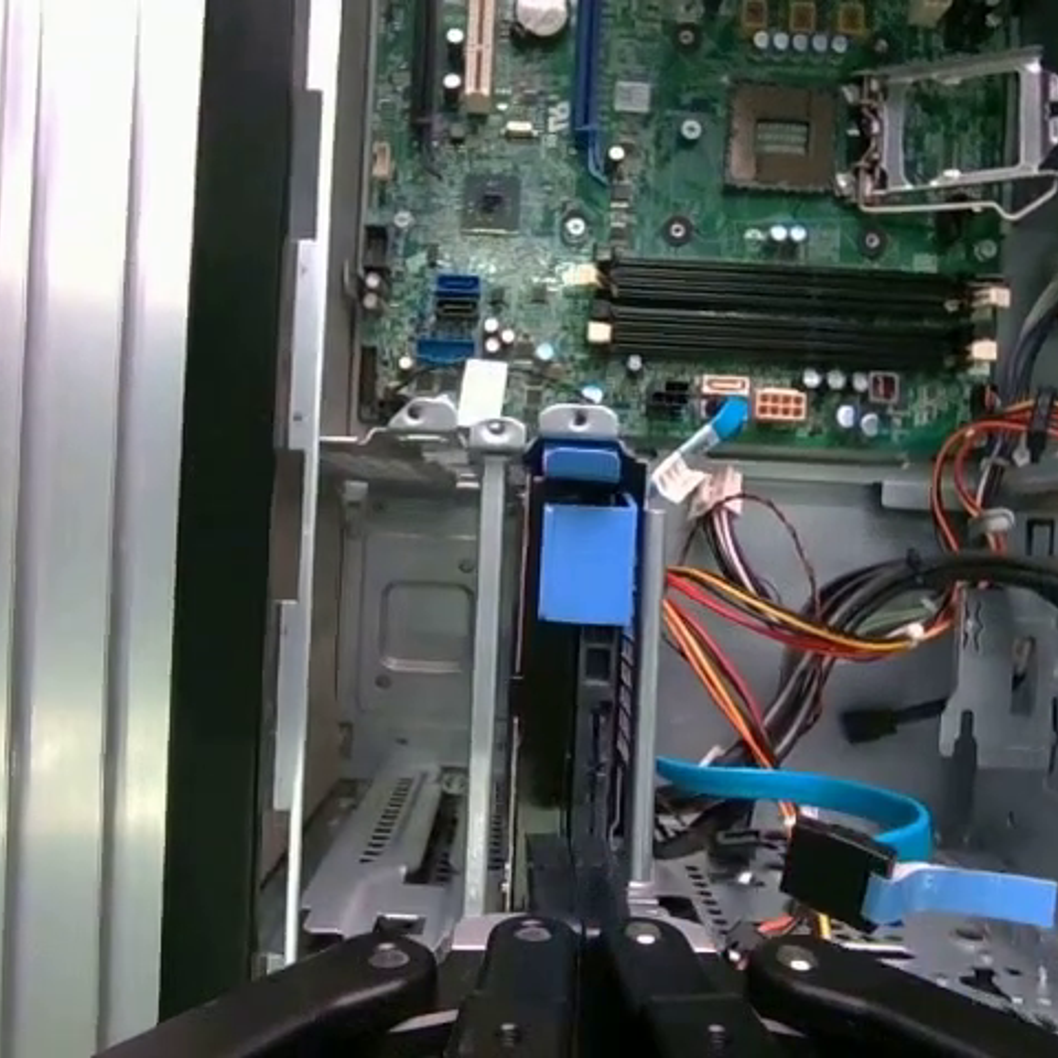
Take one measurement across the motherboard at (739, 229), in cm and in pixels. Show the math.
Physical size ≈ 24.4 cm
Edges: (364, 229), (1003, 229)
Size in pixels = 1003 − 364 = 639 px
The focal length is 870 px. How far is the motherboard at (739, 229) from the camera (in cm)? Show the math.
Depth = focal length × physical size / size in pixels = 870 × 24.4 / 639 = 33.2 cm
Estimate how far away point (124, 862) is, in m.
0.356
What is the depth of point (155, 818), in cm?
35.6
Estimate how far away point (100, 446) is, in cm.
35.5
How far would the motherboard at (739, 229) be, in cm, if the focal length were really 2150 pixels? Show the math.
Depth = focal length × physical size / size in pixels = 2150 × 24.4 / 639 = 82.1 cm
